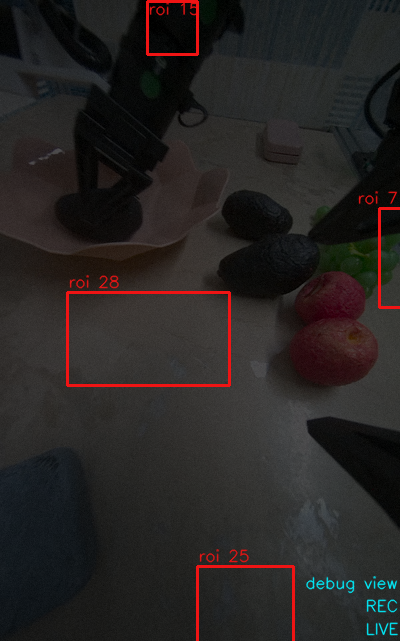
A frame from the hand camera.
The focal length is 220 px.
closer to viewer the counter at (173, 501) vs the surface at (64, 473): surface at (64, 473)
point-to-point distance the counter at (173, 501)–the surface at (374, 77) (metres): 0.94
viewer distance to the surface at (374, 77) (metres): 0.55
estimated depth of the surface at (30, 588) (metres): 0.10
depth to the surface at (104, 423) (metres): 0.17
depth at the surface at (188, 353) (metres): 0.21
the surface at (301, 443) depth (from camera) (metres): 0.17
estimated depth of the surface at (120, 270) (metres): 0.26
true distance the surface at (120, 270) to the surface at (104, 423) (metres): 0.17
